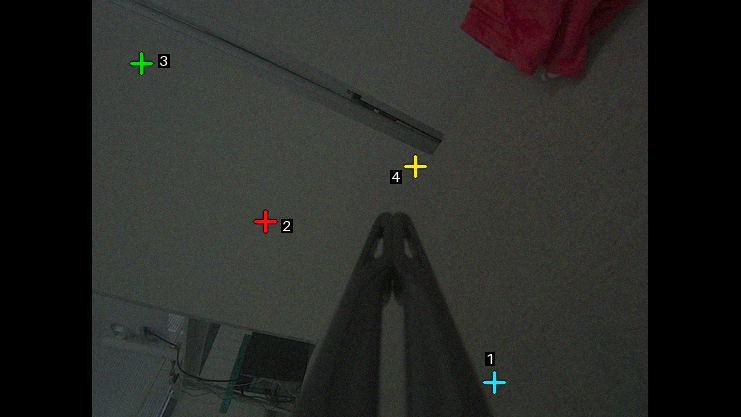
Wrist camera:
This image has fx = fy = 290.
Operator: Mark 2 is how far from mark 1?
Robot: 0.805 meters
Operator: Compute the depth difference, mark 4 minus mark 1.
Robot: 0.591 meters
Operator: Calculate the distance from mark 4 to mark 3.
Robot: 0.661 meters
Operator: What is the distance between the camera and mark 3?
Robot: 0.635 meters
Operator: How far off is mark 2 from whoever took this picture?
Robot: 0.876 meters
